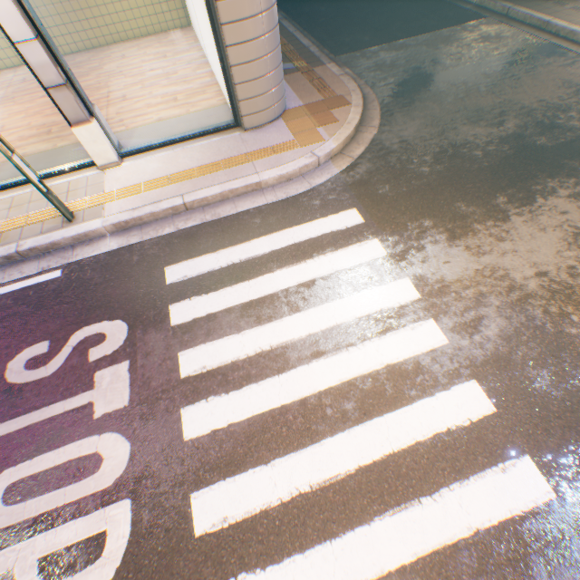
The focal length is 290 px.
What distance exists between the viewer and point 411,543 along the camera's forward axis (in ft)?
8.18

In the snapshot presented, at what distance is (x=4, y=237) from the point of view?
4898 millimetres

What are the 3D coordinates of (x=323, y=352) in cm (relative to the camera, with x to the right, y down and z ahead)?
(40, 75, 350)

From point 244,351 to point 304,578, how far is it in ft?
7.05

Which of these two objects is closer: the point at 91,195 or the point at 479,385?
the point at 479,385

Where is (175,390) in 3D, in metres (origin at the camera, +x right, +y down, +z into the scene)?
(-1.35, 1.18, 3.42)

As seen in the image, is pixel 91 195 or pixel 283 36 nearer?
pixel 91 195

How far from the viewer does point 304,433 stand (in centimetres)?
304

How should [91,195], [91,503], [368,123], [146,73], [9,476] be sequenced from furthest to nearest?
[146,73] → [368,123] → [91,195] → [9,476] → [91,503]

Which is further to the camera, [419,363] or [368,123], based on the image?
[368,123]

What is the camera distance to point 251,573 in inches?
98.0

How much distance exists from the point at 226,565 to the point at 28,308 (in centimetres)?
432

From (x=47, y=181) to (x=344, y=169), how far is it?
19.0 ft

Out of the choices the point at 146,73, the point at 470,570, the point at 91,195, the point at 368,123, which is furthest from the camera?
the point at 146,73

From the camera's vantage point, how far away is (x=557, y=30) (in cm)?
736

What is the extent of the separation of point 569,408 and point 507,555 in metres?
1.53

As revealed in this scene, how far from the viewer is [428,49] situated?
7793 mm

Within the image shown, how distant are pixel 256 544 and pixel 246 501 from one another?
1.09ft

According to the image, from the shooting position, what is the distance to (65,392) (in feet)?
11.6

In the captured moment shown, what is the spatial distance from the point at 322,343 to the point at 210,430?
5.16 feet

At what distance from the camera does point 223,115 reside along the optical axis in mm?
6473

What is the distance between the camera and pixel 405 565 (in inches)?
95.5

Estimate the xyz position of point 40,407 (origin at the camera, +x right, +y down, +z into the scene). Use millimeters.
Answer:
(-2980, 1401, 3461)
